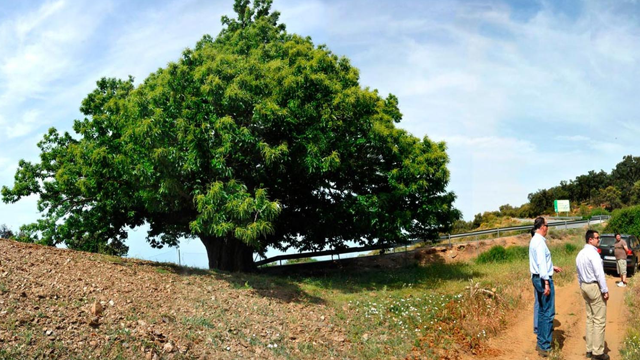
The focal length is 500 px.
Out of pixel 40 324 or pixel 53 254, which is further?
pixel 53 254

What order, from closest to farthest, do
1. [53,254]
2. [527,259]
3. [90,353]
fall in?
[90,353]
[53,254]
[527,259]

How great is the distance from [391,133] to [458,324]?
9298mm

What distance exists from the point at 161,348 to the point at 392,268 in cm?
1732

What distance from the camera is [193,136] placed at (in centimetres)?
1508

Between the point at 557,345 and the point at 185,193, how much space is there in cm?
1137

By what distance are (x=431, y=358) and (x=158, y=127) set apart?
389 inches

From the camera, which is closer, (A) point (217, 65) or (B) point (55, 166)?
(A) point (217, 65)

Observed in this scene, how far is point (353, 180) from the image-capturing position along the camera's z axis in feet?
67.0

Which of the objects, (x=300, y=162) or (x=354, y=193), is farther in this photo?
(x=354, y=193)

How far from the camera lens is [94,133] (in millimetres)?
19966

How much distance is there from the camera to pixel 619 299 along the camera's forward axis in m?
14.8

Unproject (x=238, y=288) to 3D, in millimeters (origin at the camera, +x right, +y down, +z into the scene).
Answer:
(-2372, 3165, 14714)

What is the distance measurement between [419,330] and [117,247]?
51.7ft

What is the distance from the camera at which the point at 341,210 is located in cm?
1943

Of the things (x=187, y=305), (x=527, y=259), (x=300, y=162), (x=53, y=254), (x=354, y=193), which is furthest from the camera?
(x=527, y=259)

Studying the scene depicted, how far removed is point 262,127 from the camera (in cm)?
1666

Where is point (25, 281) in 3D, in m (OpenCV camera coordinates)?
(-6.37, 2.19, 10.90)

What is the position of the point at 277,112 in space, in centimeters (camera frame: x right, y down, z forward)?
(-133, -212, 1592)

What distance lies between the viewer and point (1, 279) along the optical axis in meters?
10.8

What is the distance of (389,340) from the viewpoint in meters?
11.1

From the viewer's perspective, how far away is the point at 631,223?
3573cm

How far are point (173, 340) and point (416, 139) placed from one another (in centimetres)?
1434
